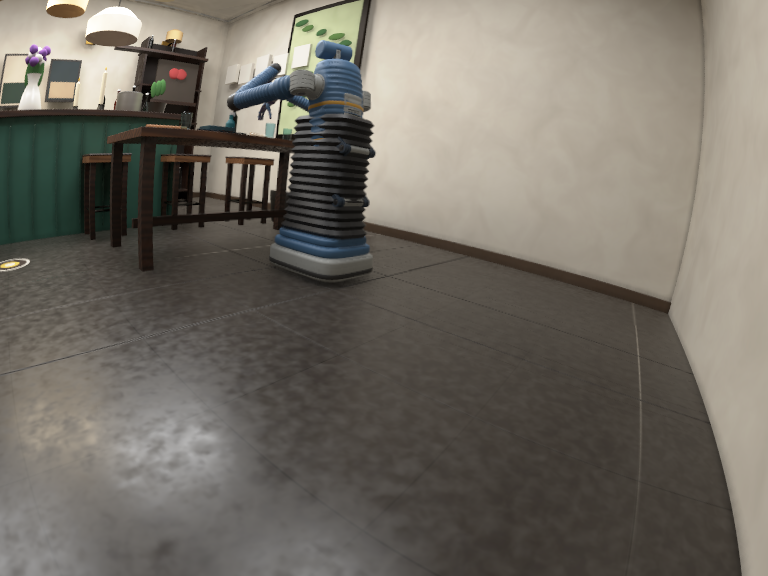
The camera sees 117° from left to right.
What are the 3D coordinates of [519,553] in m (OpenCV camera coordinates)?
(0.253, 0.495, 0.548)

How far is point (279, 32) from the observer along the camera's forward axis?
4337mm

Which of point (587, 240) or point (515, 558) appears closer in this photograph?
point (515, 558)

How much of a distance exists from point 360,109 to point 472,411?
167.6cm

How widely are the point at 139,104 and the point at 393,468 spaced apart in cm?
400.1

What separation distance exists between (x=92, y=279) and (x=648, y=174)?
374.6cm

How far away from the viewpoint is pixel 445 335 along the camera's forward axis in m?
1.530

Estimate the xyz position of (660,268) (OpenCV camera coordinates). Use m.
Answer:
(2.167, -0.153, 2.394)

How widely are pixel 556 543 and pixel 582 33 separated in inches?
135.89

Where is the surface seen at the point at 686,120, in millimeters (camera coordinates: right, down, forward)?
(2334, -1293, 2035)

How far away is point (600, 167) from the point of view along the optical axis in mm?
2550

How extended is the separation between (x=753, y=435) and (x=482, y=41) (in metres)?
3.504

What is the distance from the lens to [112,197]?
2.057 metres

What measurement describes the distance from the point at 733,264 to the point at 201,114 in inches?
267.38

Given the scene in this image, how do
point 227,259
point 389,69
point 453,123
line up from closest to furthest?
point 227,259 → point 453,123 → point 389,69

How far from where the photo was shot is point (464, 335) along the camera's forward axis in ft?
5.097

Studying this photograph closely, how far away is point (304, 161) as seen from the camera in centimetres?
196.5

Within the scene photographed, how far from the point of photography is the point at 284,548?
1.712ft

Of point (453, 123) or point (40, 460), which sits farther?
point (453, 123)

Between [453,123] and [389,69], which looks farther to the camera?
[389,69]

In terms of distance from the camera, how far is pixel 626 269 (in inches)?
101.05

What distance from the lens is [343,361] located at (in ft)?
3.980

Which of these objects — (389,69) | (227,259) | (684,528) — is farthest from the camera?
(389,69)
